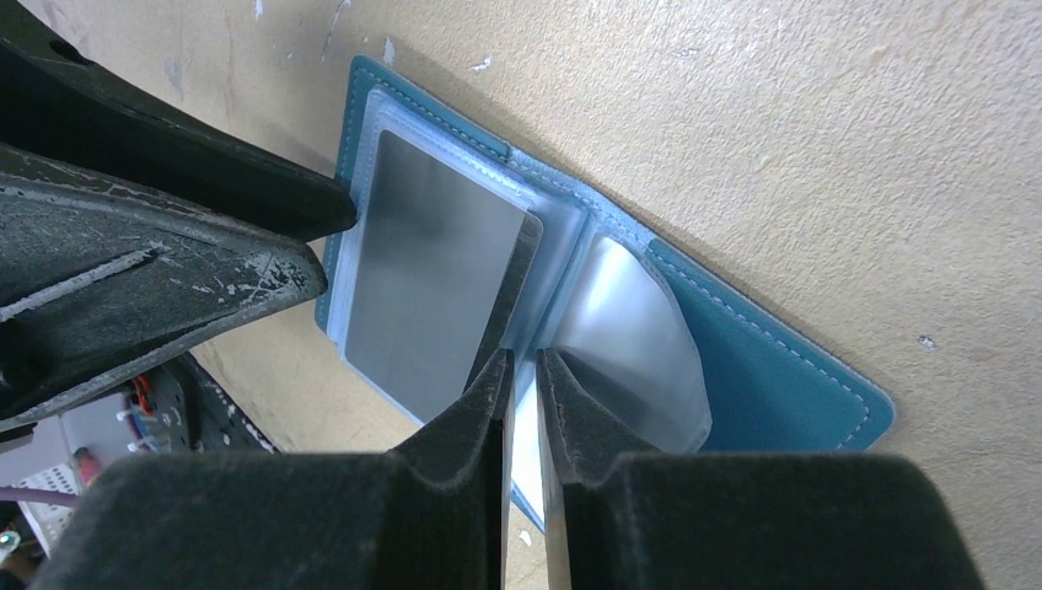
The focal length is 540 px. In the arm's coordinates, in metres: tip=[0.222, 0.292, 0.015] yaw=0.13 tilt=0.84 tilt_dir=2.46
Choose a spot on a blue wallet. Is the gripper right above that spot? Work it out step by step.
Blue wallet: at (457, 291)
Going straight down, the gripper lands at: (542, 349)
Offset right in the picture ≈ -0.019 m
Offset up in the picture ≈ 0.018 m
Picture right, in the arm's axes = (cos(yaw), sin(yaw)) = (cos(0.13), sin(0.13)) = (0.992, 0.130)
Picture up, in the arm's axes = (-sin(yaw), cos(yaw)) = (-0.130, 0.992)
Move = offset right × picture right + offset up × picture up = -0.019 × (0.992, 0.130) + 0.018 × (-0.130, 0.992) = (-0.021, 0.015) m
New position = tip + move = (0.222, 0.292) + (-0.021, 0.015) = (0.201, 0.307) m
Distance to move = √((-0.021)² + 0.015²) = 0.026 m
Lined up (within 0.02 m)? 0.026 ≥ 0.02, so no
